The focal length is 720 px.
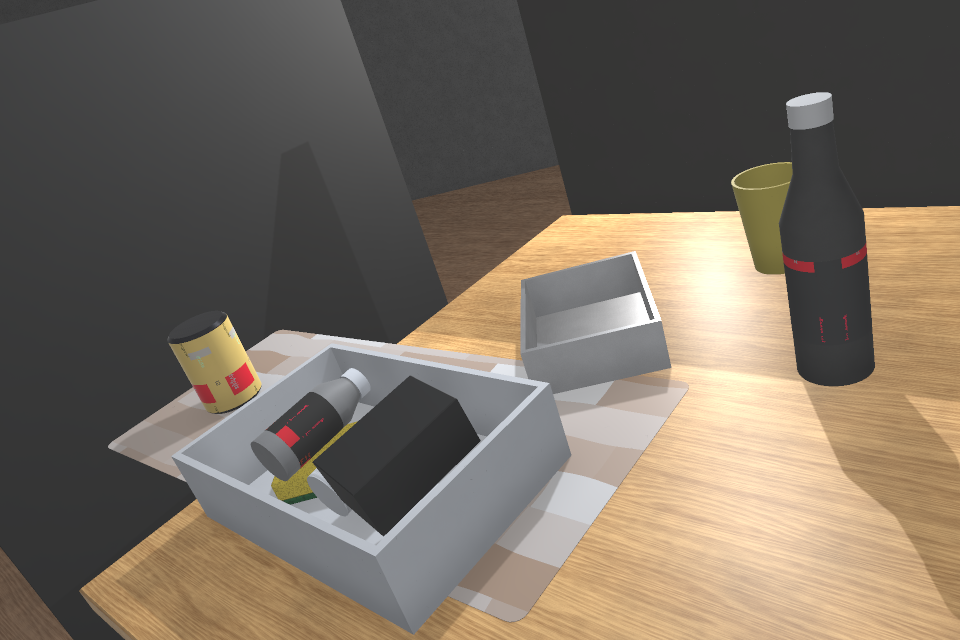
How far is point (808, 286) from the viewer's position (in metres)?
0.56

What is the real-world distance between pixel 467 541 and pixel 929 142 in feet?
2.29

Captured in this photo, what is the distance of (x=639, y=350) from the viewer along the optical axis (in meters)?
0.68

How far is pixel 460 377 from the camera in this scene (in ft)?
2.13

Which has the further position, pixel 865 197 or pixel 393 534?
pixel 865 197

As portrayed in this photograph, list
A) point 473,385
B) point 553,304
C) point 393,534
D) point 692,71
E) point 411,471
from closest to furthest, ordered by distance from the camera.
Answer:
1. point 393,534
2. point 411,471
3. point 473,385
4. point 553,304
5. point 692,71

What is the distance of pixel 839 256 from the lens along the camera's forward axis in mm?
540

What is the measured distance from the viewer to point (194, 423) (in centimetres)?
88.7

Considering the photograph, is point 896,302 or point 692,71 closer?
point 896,302

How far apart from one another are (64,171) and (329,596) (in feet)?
2.31

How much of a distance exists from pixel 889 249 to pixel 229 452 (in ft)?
2.33

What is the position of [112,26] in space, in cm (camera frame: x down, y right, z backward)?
(-39.5, -49.5, -96.9)

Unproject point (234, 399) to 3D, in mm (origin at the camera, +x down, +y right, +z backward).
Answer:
(97, -300, -878)

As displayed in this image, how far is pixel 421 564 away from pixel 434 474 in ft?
0.24

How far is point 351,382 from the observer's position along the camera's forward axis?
2.286ft

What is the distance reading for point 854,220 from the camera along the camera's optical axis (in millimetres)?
532

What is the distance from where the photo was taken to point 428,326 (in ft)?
3.07

